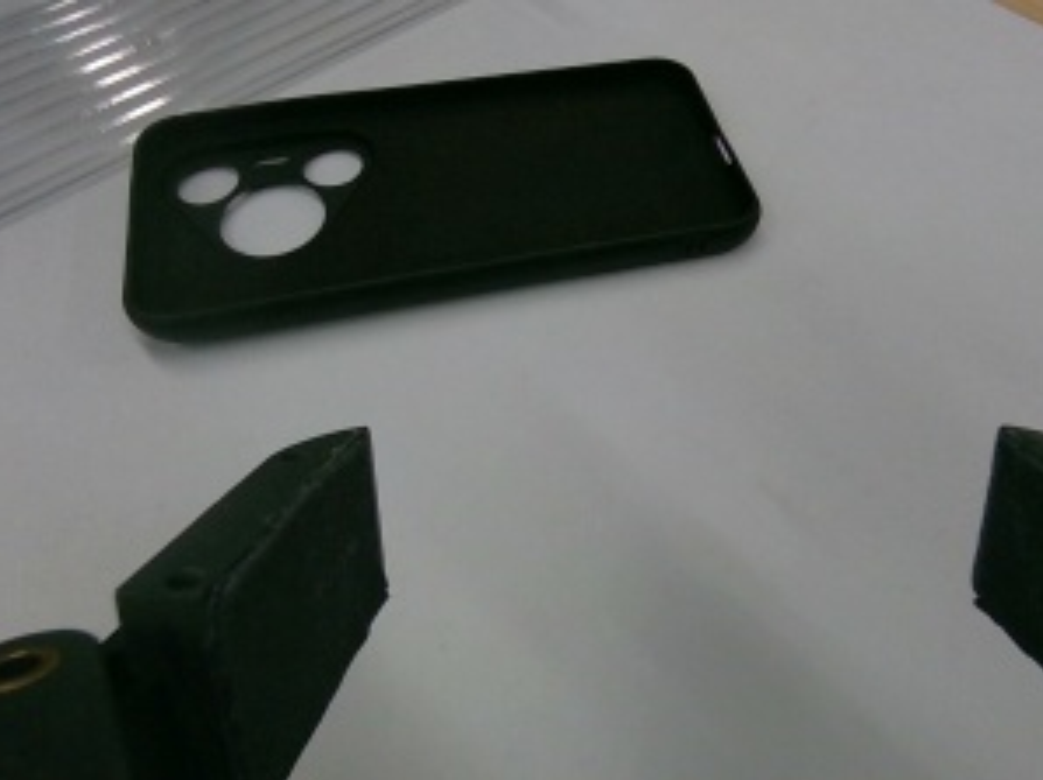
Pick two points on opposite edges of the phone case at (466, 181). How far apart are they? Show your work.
Actual size ≈ 17.3 cm
Opposite edges: (127, 238), (727, 138)
Size in pixels = √((727 − 127)² + (238 − 138)²) = 608 px
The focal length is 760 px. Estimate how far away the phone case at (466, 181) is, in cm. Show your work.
Depth = focal length × actual size / size in pixels = 760 × 17.3 / 608 = 21.6 cm
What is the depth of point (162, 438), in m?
0.179
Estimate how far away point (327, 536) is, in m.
0.084
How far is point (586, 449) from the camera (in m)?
0.180
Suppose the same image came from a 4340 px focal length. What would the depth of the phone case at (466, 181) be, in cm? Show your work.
Depth = focal length × actual size / size in pixels = 4340 × 17.3 / 608 = 123.5 cm
